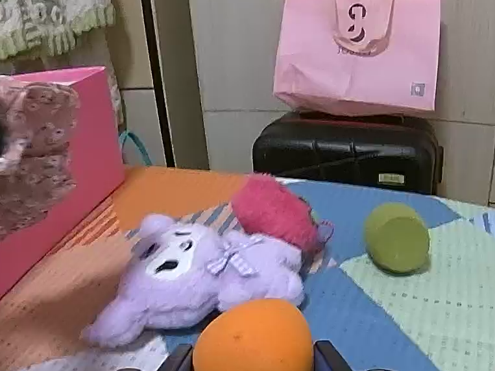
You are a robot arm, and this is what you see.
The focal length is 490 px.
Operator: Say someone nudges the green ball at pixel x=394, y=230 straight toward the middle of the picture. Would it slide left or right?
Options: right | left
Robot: left
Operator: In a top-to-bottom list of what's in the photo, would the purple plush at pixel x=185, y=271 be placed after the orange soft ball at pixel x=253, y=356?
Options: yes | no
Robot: no
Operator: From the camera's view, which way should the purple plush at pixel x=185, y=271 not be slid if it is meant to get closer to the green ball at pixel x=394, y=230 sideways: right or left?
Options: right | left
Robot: left
